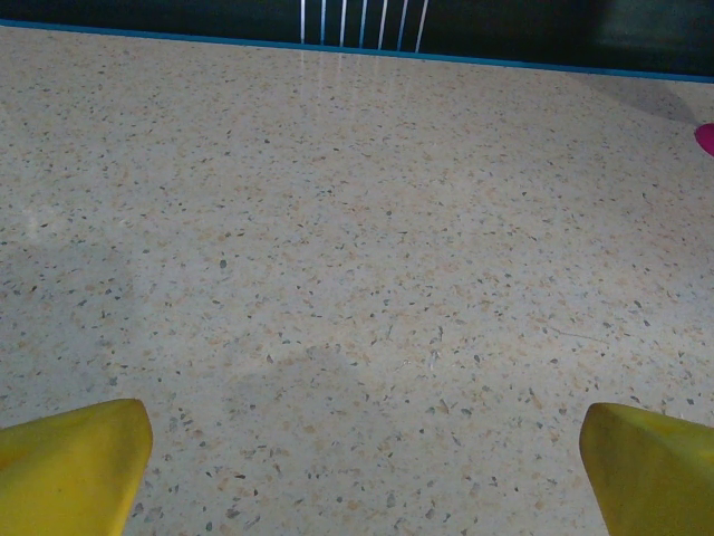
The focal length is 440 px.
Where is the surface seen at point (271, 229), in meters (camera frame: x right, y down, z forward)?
(-0.045, -0.020, 0.231)

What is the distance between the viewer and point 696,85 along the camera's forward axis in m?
0.416

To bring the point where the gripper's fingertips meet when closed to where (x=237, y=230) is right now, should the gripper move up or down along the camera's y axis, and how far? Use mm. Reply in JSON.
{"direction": "up", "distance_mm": 54}

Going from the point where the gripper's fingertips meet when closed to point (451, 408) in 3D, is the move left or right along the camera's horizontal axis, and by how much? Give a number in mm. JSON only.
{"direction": "right", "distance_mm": 37}

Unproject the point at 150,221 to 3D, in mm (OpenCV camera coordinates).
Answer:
(-108, -24, 226)

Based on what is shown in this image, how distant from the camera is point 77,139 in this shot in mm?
266

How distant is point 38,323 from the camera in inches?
7.14

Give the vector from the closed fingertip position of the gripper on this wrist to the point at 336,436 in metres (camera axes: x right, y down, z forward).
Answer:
(-0.009, 0.030, 0.071)

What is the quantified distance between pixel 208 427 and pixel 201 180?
0.481 ft

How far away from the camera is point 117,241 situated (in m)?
0.215

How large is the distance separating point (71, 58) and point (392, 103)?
24.8cm

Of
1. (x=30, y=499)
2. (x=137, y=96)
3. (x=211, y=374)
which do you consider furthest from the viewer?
(x=137, y=96)

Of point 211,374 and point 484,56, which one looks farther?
point 484,56

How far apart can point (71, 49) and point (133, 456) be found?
372 mm

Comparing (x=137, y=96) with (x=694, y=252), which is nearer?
(x=694, y=252)

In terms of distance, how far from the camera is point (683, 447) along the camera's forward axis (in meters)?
0.070

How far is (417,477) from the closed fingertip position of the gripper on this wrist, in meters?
0.080

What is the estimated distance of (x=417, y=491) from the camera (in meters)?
0.154

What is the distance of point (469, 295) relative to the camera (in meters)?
0.216

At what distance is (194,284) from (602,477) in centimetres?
17.4

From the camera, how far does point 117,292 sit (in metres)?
0.195

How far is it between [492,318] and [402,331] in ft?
0.150

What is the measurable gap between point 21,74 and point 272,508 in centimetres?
34.6

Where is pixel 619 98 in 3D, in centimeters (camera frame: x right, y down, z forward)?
(23.3, -14.9, 38.1)

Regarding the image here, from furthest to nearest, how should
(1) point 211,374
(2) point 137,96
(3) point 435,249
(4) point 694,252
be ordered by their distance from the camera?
(2) point 137,96 > (4) point 694,252 > (3) point 435,249 > (1) point 211,374

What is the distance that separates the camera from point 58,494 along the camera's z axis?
6.9 cm

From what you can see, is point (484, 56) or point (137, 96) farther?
point (484, 56)
